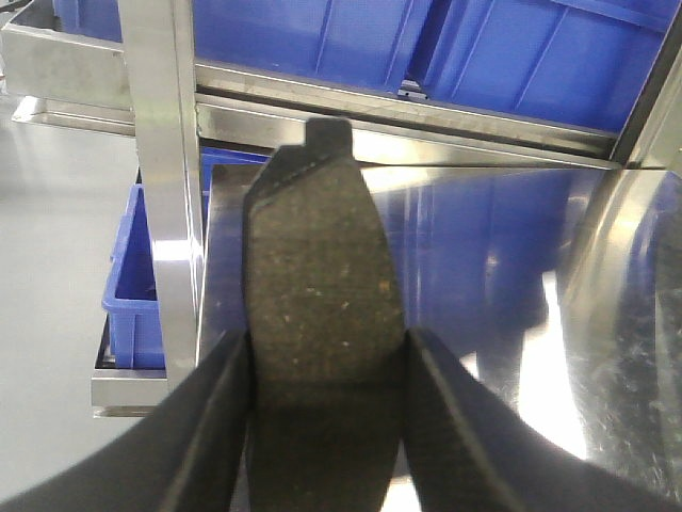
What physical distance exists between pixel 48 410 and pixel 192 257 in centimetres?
89.0

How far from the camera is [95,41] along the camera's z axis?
0.559 m

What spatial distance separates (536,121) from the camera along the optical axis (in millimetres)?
714

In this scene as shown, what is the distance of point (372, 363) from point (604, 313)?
1.387 feet

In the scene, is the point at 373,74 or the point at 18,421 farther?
the point at 18,421

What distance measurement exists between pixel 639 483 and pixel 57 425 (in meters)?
1.283

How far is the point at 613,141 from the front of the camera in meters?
0.737

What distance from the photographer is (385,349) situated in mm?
109

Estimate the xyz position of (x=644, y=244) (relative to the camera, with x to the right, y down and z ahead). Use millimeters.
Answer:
(332, 11, 557)

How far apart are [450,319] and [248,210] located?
35.3 centimetres

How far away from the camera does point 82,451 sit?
3.917ft

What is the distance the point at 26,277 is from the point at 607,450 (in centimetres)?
172.0

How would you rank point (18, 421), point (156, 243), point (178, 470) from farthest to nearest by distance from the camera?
point (18, 421) > point (156, 243) > point (178, 470)

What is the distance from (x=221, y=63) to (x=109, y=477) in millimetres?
596

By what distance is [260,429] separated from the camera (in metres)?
0.110

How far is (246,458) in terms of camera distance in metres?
0.111

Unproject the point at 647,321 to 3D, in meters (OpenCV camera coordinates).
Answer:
(0.274, 0.075, 0.456)

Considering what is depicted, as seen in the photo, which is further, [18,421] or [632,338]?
[18,421]

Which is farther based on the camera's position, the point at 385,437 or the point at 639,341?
the point at 639,341

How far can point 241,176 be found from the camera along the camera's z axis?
593 millimetres

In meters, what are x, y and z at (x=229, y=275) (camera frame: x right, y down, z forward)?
(-0.086, 0.036, 0.453)

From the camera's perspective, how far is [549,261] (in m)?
0.514

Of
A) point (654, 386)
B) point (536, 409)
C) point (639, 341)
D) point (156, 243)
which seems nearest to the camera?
point (536, 409)
